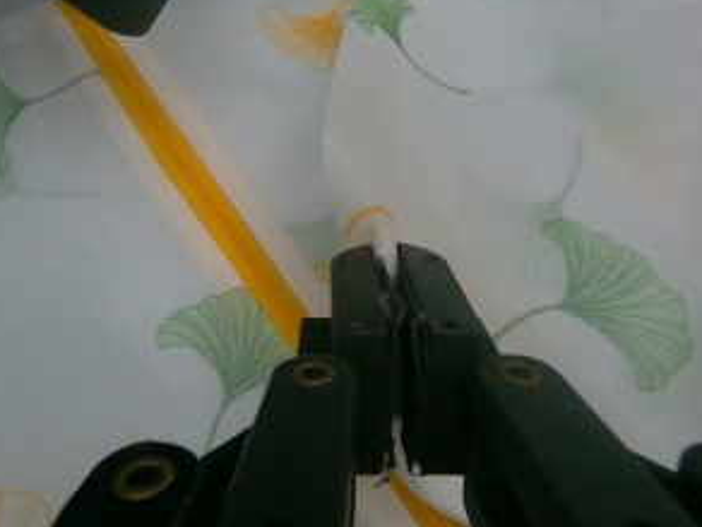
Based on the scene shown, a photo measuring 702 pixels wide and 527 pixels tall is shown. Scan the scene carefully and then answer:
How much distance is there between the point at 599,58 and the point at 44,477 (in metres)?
0.232

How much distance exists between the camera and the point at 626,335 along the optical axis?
15.1cm

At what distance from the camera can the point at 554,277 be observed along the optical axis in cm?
16.0

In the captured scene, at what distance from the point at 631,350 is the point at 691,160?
77 mm

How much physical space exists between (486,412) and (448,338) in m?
0.013

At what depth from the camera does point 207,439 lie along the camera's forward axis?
0.452 ft

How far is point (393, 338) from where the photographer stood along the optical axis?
0.090 metres

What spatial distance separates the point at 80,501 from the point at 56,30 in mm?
210

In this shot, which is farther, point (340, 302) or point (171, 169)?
point (171, 169)

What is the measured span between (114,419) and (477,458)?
0.341 feet

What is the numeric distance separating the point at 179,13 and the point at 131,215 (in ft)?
0.324

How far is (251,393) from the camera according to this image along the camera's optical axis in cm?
14.3

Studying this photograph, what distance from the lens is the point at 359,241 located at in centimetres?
15.7

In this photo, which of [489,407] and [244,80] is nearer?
[489,407]

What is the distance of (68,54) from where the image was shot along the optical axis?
19.8 cm

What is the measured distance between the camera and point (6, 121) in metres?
0.184

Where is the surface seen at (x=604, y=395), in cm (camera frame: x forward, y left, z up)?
(14.3, -6.9, -3.6)

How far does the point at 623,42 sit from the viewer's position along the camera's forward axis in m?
0.208

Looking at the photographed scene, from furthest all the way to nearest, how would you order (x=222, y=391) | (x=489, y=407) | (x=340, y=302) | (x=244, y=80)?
(x=244, y=80) > (x=222, y=391) > (x=340, y=302) > (x=489, y=407)

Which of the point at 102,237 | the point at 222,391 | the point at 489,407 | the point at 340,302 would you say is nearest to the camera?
the point at 489,407

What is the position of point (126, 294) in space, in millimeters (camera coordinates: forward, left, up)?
(156, 68, -9)

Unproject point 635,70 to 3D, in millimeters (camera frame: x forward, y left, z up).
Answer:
(200, -109, 74)
